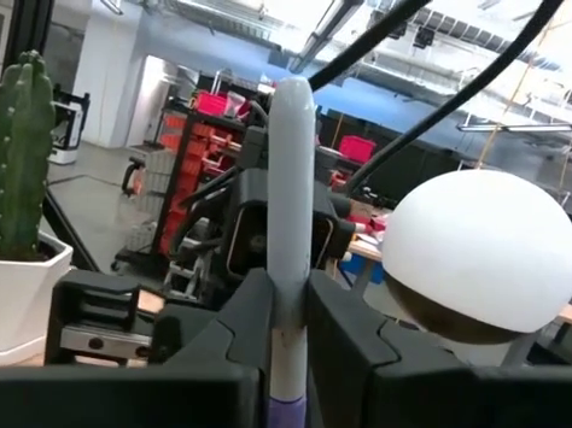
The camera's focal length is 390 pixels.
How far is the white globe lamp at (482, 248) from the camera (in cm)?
41.5
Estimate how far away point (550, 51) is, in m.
3.764
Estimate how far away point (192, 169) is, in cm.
252.6
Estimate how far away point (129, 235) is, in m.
2.927
